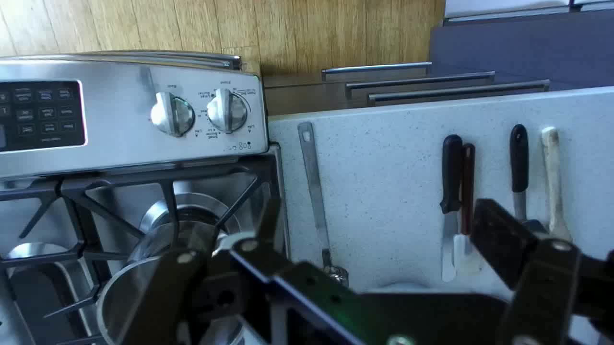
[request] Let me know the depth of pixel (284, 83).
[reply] Roughly 109.4 centimetres.
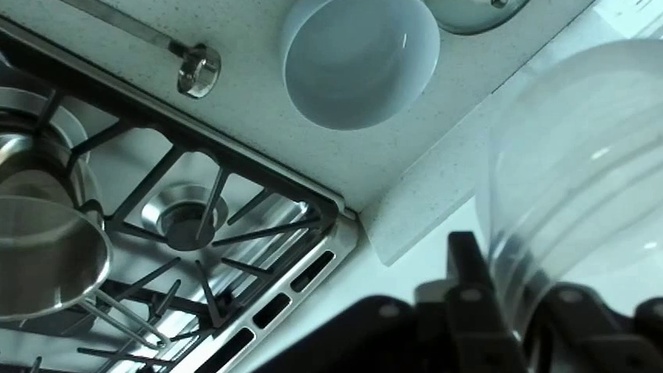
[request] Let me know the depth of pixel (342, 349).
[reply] Roughly 10.7 centimetres.
